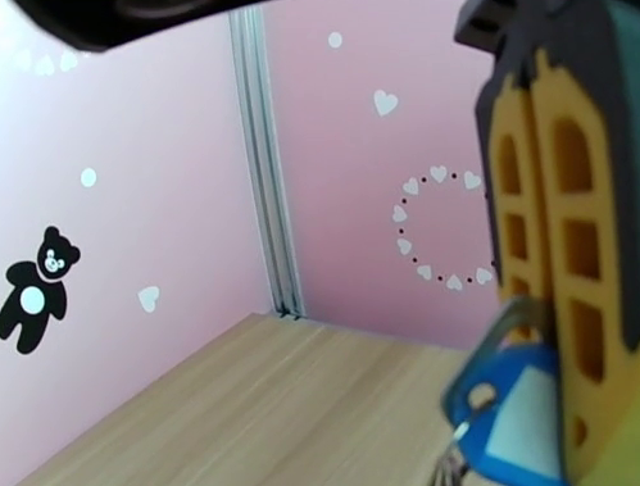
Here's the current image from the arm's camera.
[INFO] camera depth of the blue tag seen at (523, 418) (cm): 7.0
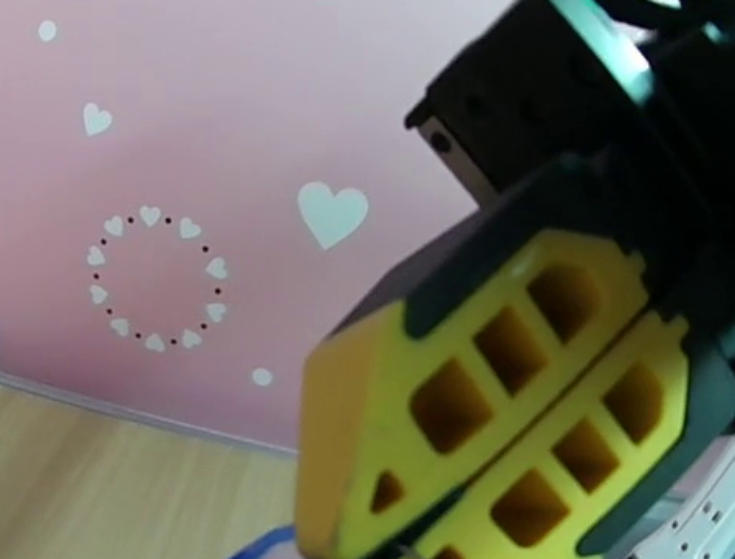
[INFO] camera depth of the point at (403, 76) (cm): 58.9
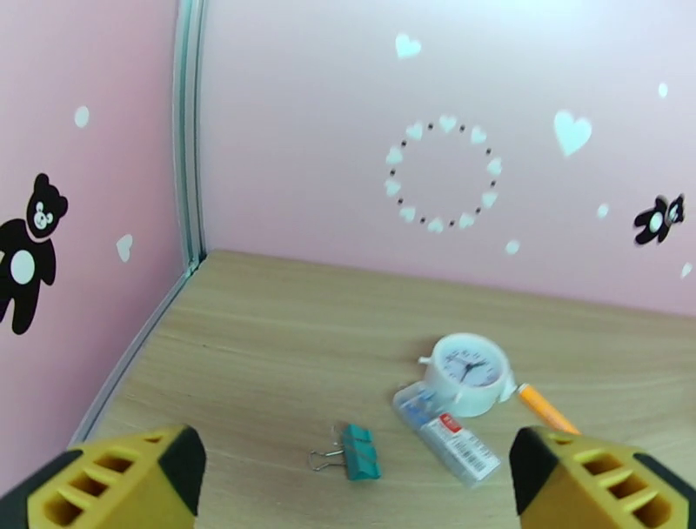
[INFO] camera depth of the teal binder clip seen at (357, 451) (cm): 29.1
